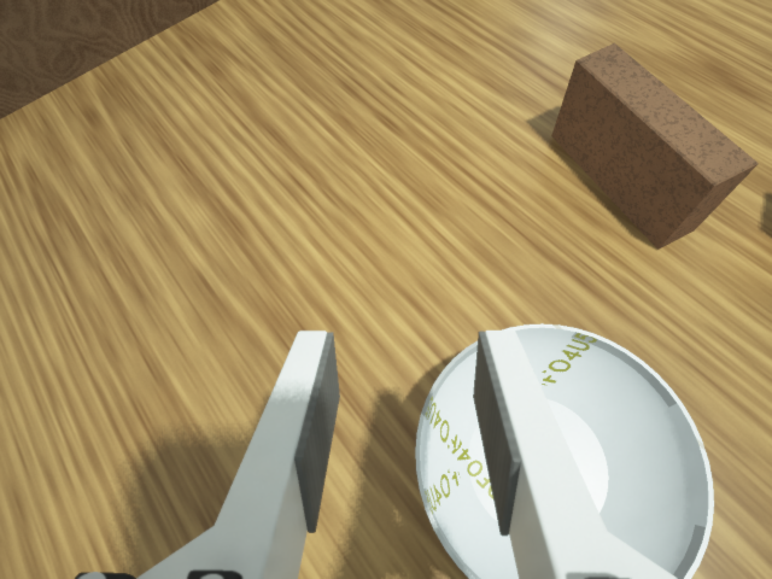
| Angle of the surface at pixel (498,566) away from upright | 32 deg |
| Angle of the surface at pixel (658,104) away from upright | 90 deg |
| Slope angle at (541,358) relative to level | 58 deg |
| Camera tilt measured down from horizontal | 64 deg |
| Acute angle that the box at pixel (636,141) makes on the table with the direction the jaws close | 63 deg |
